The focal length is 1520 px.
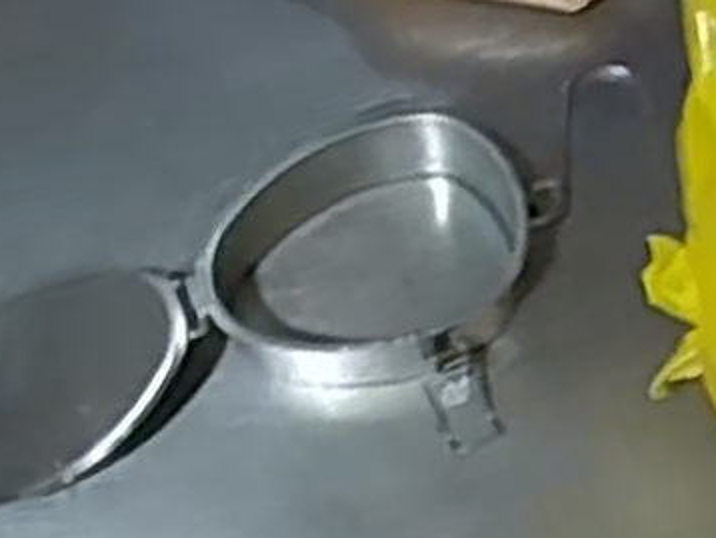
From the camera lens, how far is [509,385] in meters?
0.781

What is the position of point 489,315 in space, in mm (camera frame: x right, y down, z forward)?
(68, 24, 785)

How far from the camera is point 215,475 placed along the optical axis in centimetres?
77.8

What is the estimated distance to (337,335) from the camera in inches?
31.23

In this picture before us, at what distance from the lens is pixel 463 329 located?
2.534 ft

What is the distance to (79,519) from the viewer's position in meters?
0.773

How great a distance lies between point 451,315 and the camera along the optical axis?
0.789 m

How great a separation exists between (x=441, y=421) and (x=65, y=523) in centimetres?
19.6

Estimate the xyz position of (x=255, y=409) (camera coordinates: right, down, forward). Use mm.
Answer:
(-53, 72, 784)

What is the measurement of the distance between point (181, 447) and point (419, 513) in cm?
12.7

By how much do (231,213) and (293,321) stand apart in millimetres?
73

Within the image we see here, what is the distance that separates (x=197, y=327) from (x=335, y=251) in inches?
4.27

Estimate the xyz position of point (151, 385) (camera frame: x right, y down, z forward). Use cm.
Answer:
(-10.1, 5.7, 75.5)

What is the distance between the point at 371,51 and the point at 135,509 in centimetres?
29.0

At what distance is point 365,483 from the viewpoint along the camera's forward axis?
2.510 ft

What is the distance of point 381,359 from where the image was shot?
2.562 ft

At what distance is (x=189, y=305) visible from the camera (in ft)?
2.486

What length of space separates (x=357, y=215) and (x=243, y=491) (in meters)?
0.168
